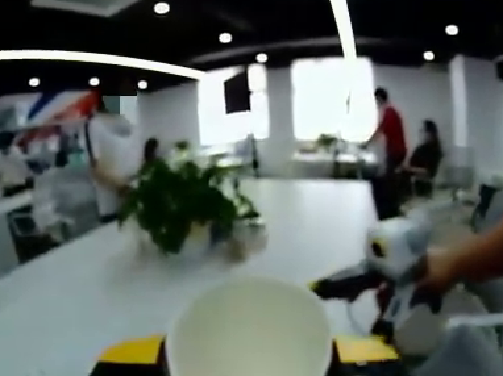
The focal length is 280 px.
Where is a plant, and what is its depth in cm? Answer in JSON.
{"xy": [178, 197], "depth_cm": 72.5}
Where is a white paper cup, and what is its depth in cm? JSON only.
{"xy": [248, 350], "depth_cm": 12.0}
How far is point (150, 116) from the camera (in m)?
6.018
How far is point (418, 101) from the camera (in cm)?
397.7
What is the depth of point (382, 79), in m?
4.168
